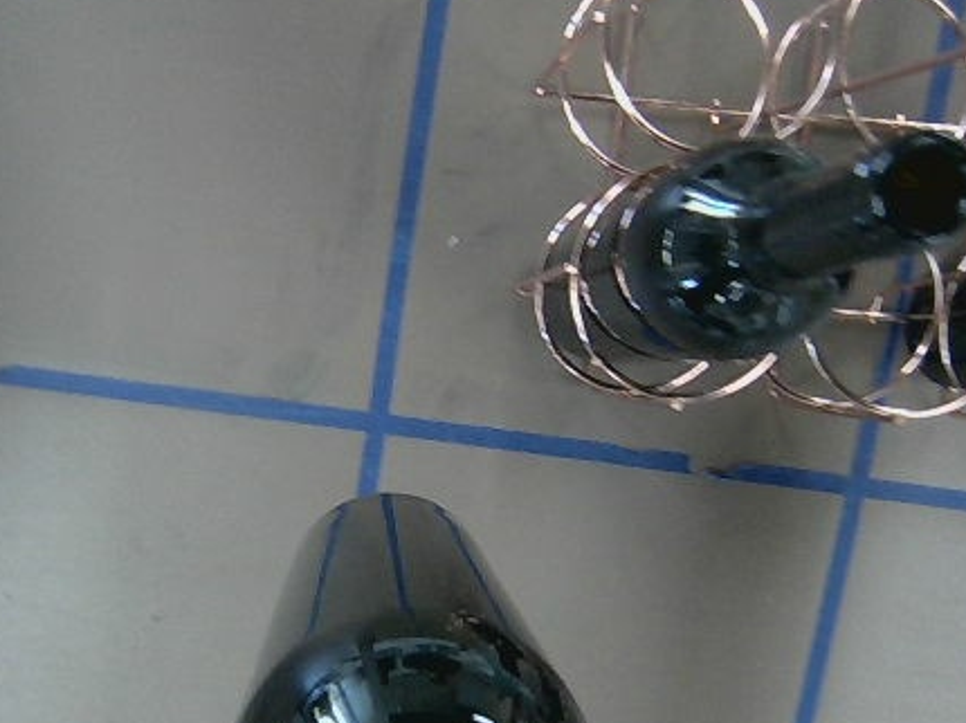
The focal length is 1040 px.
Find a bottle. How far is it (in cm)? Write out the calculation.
Position in the image: (731, 248)
Edges: (741, 141), (817, 317)
Span in pixels = √((817 − 741)² + (317 − 141)²) = 192 px
True span ≈ 5.9 cm
Distance from the camera = focal length × true span ÷ span in pixels = 1040 × 5.9 ÷ 192 = 32.0 cm
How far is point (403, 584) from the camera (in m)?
0.23
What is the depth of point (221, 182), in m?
0.48
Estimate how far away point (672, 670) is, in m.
0.52
